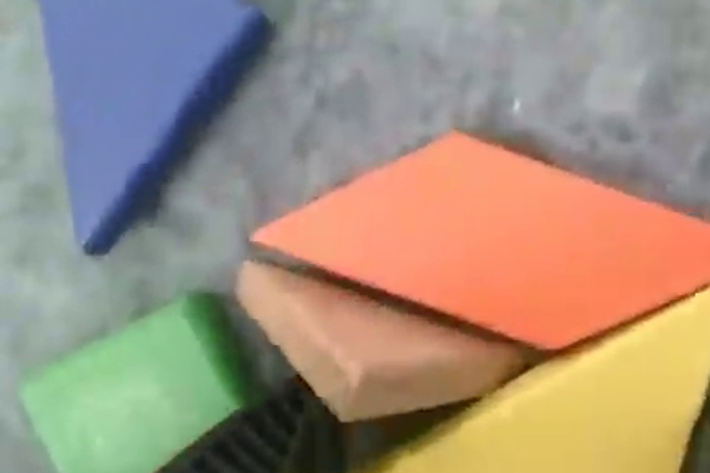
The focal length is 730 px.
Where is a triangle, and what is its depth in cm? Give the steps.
Position in the image: (151, 41)
Opposite edges: (50, 69), (267, 33)
Span in the image = √((267 − 50)² + (69 − 33)²) = 220 px
Actual span ≈ 3.3 cm
Distance from the camera = focal length × actual span / span in the image = 730 × 3.3 / 220 = 10.9 cm
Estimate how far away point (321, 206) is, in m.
0.107
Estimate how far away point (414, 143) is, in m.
0.115
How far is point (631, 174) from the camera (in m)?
0.111
